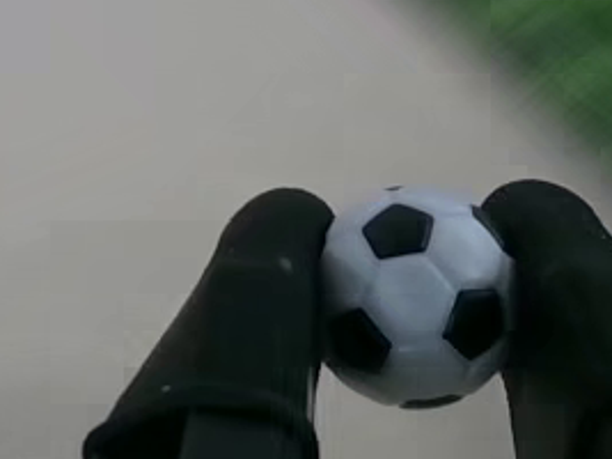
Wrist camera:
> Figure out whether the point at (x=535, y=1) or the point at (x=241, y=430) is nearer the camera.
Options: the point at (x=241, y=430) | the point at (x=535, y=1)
the point at (x=241, y=430)
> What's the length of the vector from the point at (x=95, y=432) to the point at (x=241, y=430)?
1.1 cm
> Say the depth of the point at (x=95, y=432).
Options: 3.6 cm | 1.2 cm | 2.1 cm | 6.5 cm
6.5 cm
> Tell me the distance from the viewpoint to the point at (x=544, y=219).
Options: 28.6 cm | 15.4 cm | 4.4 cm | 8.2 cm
8.2 cm
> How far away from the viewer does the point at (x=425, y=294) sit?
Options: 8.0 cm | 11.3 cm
8.0 cm
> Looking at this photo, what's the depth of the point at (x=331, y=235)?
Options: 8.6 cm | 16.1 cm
8.6 cm
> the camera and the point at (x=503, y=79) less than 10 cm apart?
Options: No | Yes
No
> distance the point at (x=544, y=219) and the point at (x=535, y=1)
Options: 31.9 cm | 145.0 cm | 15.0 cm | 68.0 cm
15.0 cm
